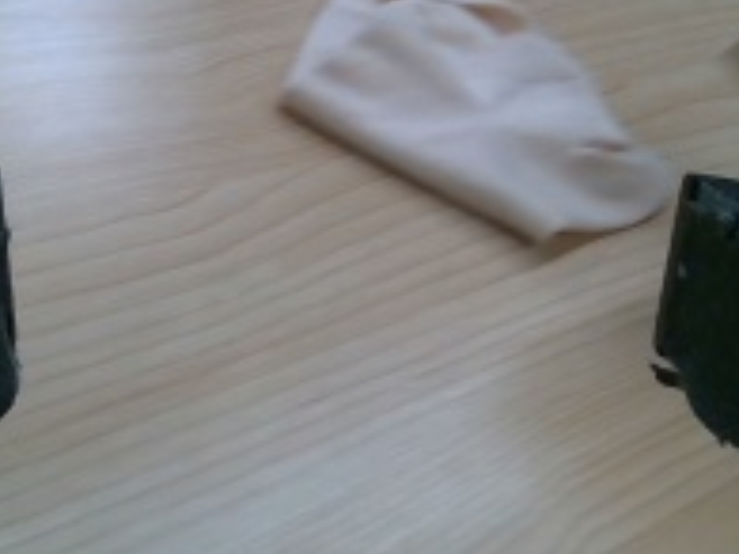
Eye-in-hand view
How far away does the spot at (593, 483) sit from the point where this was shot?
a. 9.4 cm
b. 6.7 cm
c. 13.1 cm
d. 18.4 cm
d. 18.4 cm
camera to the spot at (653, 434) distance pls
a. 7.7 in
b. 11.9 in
a. 7.7 in
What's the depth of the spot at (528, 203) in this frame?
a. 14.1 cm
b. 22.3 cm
b. 22.3 cm
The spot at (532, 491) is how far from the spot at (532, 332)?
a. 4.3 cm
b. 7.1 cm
a. 4.3 cm
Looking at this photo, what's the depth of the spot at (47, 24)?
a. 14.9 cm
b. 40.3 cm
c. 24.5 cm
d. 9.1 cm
c. 24.5 cm
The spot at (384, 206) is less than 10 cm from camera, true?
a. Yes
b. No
b. No
